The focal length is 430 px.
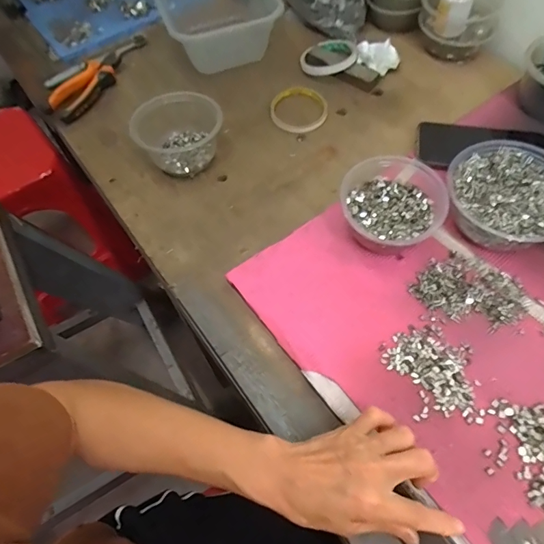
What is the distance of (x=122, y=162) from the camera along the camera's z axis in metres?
0.581

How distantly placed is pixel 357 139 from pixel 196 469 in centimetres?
45.2

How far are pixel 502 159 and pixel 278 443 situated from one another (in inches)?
15.48

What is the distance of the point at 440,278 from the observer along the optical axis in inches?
18.38

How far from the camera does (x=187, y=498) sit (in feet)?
1.903

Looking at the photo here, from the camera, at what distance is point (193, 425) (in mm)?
383

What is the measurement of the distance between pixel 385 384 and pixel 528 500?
0.481ft

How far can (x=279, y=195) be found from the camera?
1.795ft

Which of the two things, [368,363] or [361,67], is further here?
[361,67]

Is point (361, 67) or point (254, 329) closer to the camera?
point (254, 329)

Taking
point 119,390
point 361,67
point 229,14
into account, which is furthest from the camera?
point 229,14

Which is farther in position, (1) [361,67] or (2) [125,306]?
(2) [125,306]

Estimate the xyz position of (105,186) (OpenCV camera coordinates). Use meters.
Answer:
(-0.220, -0.112, 0.572)

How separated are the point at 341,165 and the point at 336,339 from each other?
24.8 cm

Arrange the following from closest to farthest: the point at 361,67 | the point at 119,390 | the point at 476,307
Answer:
the point at 119,390
the point at 476,307
the point at 361,67

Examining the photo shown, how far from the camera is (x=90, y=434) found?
36.7cm

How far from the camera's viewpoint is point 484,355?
0.429m

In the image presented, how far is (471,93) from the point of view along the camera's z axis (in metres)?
0.651

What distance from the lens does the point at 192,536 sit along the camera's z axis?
1.761ft

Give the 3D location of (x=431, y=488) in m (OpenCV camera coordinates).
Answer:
(0.135, 0.184, 0.368)

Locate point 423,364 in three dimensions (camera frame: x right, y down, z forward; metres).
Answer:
(0.149, 0.091, 0.426)

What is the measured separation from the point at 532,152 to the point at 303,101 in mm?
310

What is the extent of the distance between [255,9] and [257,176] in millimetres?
341
